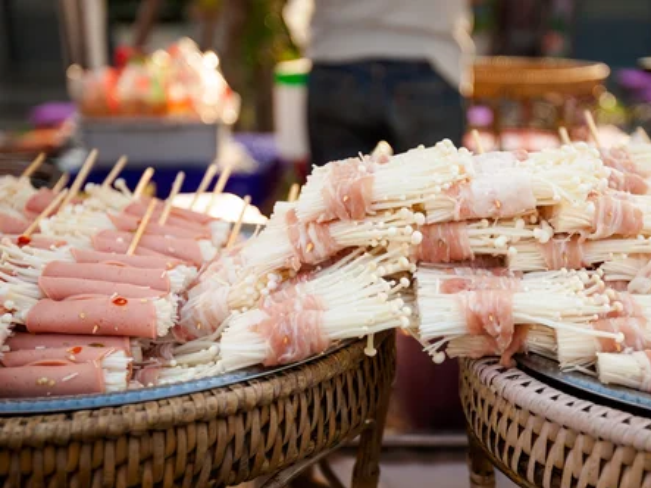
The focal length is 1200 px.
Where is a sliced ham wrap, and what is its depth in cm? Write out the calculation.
Location: (99, 316)
Edges: (27, 316), (171, 318)
Size in pixels = √((171 − 27)² + (318 − 316)²) = 144 px
Real size ≈ 9.4 cm
Depth = focal length × real size / size in pixels = 1200 × 9.4 / 144 = 78.3 cm
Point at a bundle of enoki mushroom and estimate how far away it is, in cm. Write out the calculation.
Location: (313, 318)
Edges: (221, 347), (409, 284)
Size in pixels = √((409 − 221)² + (347 − 284)²) = 198 px
Real size ≈ 12.9 cm
Depth = focal length × real size / size in pixels = 1200 × 12.9 / 198 = 78.2 cm
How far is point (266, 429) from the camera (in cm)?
76.3
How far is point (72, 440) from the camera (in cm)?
70.4
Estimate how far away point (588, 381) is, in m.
0.76
